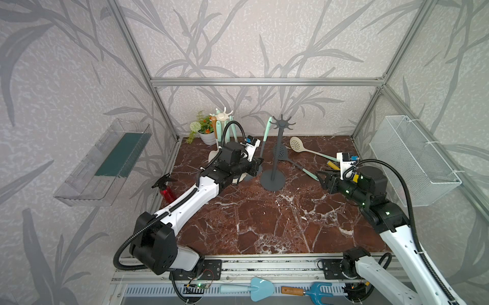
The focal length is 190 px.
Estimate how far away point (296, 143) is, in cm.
116.8
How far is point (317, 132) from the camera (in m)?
1.261
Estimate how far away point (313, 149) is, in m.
1.168
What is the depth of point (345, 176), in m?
0.601
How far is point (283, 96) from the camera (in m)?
1.053
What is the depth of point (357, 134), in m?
1.223
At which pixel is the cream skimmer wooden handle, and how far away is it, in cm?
(214, 118), 72.6 cm
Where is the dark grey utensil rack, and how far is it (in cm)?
(271, 180), 101.4 cm
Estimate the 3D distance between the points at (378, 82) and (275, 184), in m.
0.741
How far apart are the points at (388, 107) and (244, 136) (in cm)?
79.1
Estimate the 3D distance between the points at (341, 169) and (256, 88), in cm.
63.0
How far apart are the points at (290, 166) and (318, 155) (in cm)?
18.7
